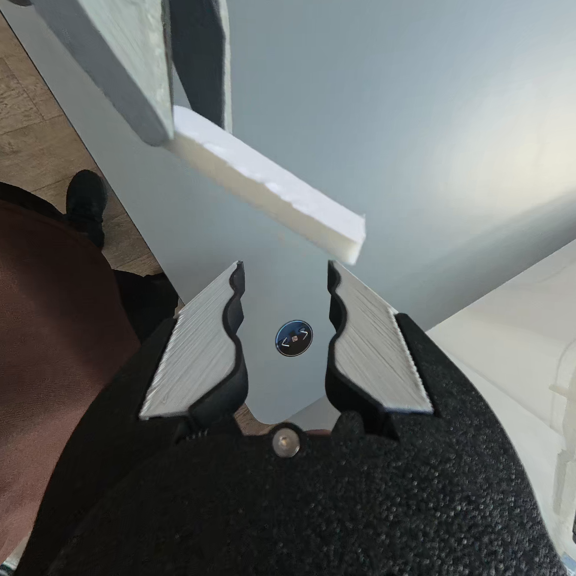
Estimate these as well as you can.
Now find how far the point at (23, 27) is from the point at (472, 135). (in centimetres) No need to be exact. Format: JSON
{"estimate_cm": 31}
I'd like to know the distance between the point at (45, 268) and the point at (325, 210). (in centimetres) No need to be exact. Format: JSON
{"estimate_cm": 26}
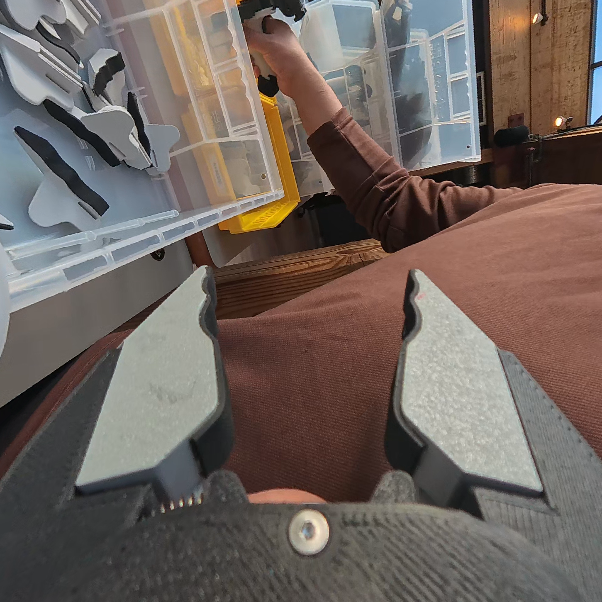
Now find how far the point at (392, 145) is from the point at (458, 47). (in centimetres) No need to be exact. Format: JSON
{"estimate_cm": 21}
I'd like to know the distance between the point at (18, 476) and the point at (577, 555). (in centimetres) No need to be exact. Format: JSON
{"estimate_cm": 9}
